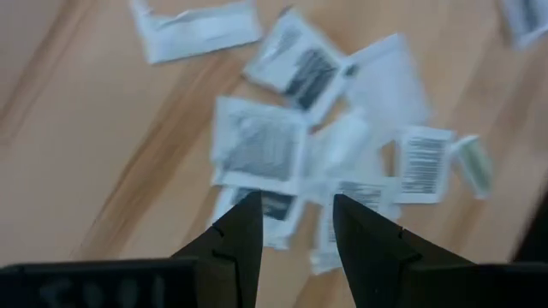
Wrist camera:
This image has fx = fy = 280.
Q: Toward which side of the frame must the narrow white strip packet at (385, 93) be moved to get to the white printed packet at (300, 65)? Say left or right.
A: left
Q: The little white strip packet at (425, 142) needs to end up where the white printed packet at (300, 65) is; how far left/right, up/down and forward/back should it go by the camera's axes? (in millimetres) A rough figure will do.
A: left by 95, up by 43 and back by 38
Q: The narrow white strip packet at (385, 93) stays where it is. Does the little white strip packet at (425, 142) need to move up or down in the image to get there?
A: up
